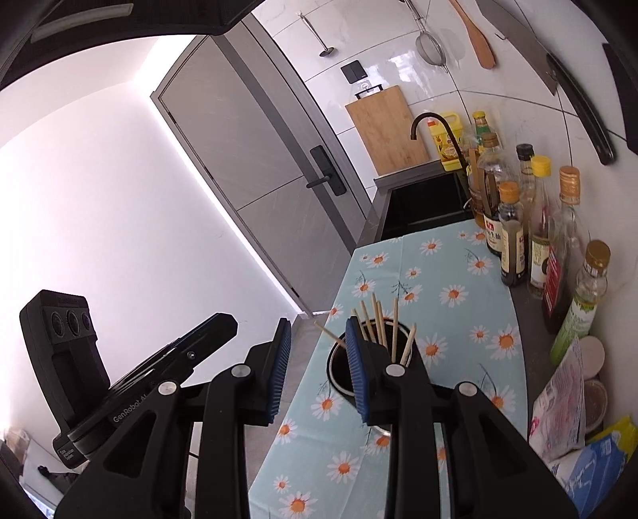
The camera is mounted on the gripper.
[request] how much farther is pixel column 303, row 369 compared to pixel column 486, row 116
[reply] 117.2 cm.
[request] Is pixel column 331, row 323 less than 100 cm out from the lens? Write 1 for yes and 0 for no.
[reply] 1
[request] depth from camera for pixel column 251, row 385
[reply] 7.5 cm.
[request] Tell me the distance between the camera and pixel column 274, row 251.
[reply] 171.8 cm.
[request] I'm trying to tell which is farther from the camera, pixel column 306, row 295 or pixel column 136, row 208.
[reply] Pixel column 306, row 295.
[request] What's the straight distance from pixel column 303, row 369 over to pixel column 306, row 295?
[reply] 57.9 cm.
